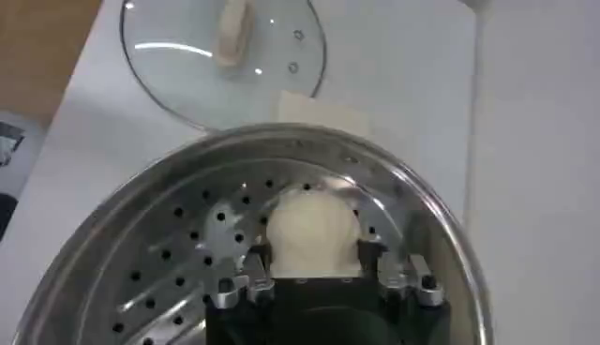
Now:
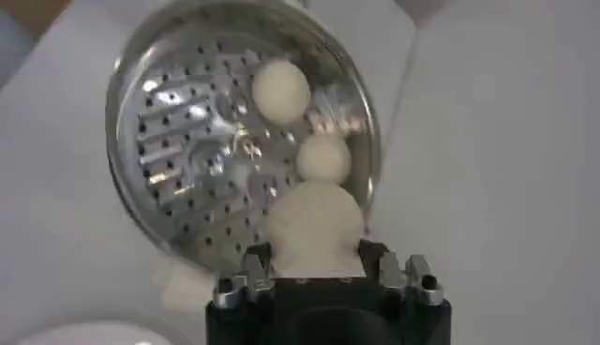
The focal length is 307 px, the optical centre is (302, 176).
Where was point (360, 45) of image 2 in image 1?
[409, 67]
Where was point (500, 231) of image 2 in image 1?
out of view
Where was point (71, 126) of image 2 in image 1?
hidden
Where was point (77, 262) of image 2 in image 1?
out of view
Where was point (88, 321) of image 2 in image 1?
out of view
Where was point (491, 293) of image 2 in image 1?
out of view
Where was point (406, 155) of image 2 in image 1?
[507, 210]
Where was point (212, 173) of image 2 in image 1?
out of view
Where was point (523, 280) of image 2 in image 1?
out of view
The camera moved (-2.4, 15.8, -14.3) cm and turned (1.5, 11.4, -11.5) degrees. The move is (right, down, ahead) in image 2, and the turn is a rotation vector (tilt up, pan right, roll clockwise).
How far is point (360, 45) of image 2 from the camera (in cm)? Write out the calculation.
Match in image 1: (409, 67)
Lens distortion: small
Corrected for the turn = (409, 67) rotated by (-1.5, -11.4, 11.5) degrees = (361, 98)
Parallax in y = 98 - 45 = 53 px
Pixels from centre = 98 - 176 = -78 px
Depth = (focal length · move down - pixels from centre · move ahead) / parallax = (307 · 15.8 - (-78) · (-14.3)) / 53 = (4850.6 - 1115.4) / 53 = 3735.2 / 53 = 70.5 cm
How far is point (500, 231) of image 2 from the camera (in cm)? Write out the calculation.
Match in image 1: out of view, so can't triangulate
Depth by eye ≈ 40.7 cm
